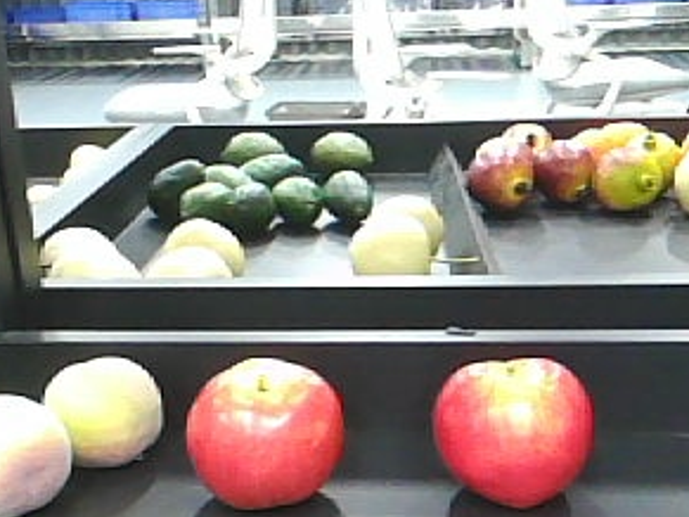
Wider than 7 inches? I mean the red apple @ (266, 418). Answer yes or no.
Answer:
No
